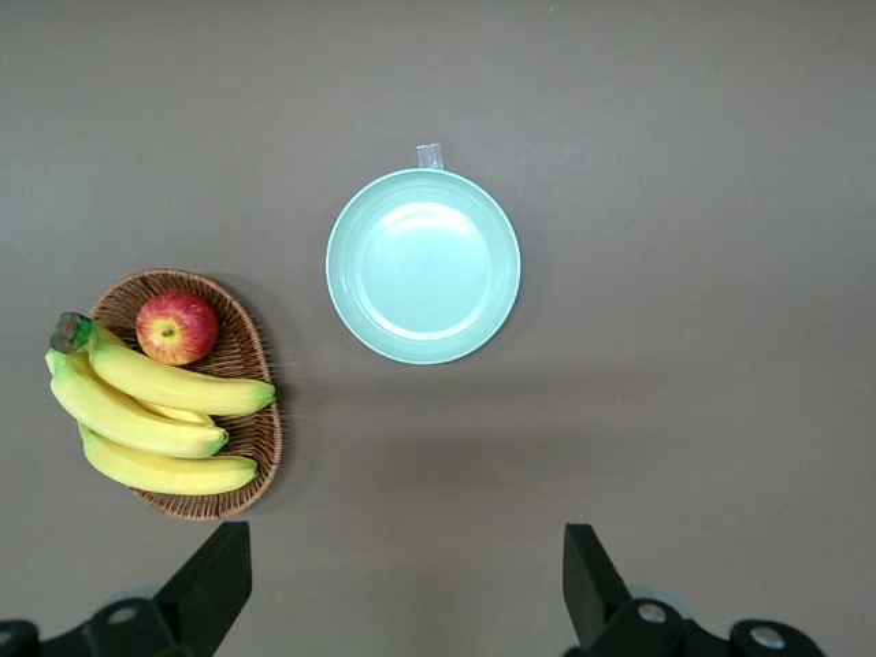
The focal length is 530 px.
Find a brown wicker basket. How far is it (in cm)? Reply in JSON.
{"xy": [238, 355], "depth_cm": 57.5}
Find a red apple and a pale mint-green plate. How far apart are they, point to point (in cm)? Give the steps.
Red apple: at (178, 325), depth ≈ 53.0 cm
Pale mint-green plate: at (424, 252), depth ≈ 55.3 cm
Offset in the image plane ≈ 25.8 cm
Depth offset = 55.3 − 53.0 = 2.3 cm
Total distance = √(offset in the image plane² + depth offset²) = √(25.8² + 2.3²) = 25.9 cm
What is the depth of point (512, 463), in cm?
58.2
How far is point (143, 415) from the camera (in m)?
0.53
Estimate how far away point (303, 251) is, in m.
0.57
